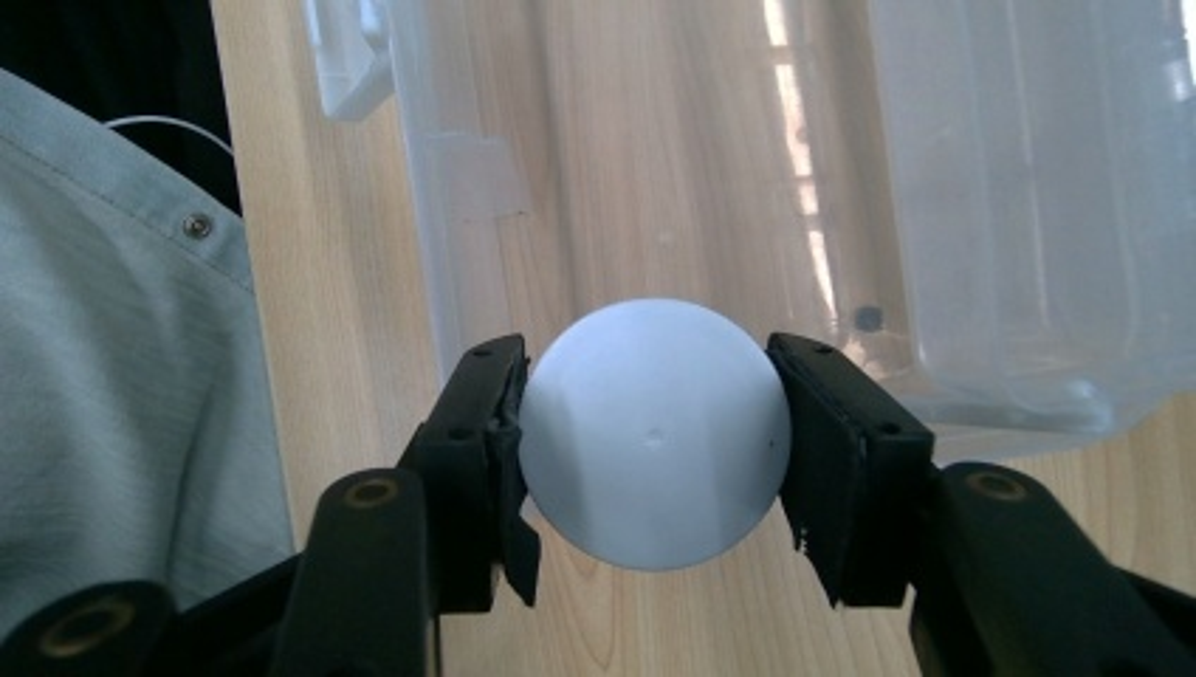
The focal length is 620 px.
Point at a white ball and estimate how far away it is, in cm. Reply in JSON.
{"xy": [650, 430], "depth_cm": 8.7}
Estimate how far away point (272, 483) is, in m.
0.302
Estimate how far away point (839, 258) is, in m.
0.253
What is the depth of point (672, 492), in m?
0.088
